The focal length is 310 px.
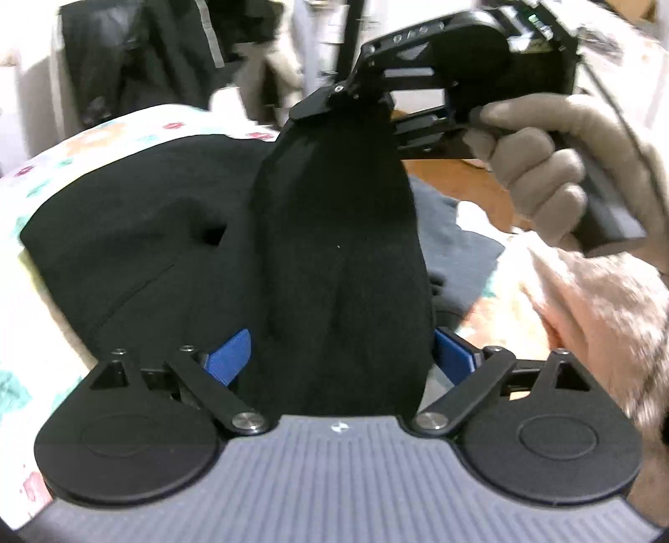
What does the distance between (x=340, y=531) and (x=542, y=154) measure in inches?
6.71

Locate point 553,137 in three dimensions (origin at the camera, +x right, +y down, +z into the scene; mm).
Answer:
(116, -70, 129)

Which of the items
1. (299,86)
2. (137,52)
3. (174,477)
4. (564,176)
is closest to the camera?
(174,477)

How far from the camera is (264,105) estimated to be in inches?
57.12

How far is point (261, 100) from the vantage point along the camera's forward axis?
56.10 inches

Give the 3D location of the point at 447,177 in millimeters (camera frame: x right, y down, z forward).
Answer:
(773, -643, 2085)

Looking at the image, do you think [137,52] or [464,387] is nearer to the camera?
[464,387]

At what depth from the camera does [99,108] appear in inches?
25.66

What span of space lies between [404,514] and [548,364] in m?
0.068

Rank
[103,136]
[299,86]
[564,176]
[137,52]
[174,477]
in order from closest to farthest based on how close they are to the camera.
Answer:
[174,477]
[564,176]
[103,136]
[137,52]
[299,86]

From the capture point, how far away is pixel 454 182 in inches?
80.61

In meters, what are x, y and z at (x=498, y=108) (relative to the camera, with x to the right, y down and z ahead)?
(0.084, -0.083, 0.134)

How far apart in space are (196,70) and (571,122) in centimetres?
109.6

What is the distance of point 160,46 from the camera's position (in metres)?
0.701

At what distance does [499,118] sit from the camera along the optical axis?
0.444 feet

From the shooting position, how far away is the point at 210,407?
0.225 feet

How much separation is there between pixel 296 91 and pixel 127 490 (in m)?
1.563

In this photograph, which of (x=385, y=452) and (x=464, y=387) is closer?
(x=385, y=452)

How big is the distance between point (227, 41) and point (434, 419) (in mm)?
1398

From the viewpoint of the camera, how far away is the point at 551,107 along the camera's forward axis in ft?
0.392

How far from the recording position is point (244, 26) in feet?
3.281

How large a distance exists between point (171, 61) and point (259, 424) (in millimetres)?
1107

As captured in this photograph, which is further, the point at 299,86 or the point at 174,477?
the point at 299,86
